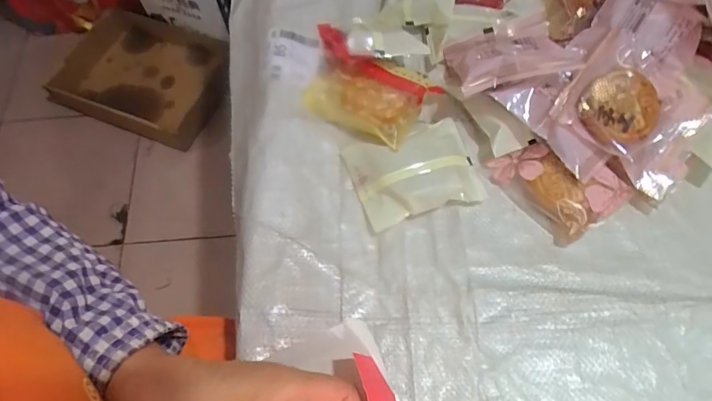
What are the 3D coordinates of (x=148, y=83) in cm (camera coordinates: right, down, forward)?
(-64.5, -36.3, 139.7)

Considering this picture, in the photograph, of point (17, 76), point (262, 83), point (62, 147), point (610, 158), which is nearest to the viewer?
point (610, 158)

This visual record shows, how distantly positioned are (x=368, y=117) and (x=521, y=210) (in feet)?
0.576

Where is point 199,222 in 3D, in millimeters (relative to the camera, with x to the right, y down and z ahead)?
(-453, 64, 1303)

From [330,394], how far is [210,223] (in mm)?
1132

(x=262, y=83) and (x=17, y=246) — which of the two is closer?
(x=17, y=246)

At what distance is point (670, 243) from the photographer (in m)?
0.417

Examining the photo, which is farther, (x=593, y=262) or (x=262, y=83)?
(x=262, y=83)

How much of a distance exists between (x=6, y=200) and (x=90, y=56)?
1.378 meters

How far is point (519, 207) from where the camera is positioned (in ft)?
1.440

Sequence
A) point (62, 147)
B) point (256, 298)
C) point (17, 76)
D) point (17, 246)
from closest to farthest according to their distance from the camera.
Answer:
point (17, 246)
point (256, 298)
point (62, 147)
point (17, 76)

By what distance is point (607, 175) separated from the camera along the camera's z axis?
420mm

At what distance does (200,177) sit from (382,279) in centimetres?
98.4

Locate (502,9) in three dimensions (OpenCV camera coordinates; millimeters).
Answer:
(168, -219, 517)

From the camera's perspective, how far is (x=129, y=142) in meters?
1.256

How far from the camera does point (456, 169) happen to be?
0.427 metres

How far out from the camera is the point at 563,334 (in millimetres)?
388

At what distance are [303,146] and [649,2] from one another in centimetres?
35.3

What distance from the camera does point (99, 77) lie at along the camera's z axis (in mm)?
1471

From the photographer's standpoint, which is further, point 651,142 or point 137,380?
point 651,142

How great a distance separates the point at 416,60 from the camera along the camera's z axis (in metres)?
0.485

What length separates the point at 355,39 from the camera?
0.464m

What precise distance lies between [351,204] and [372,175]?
0.035m
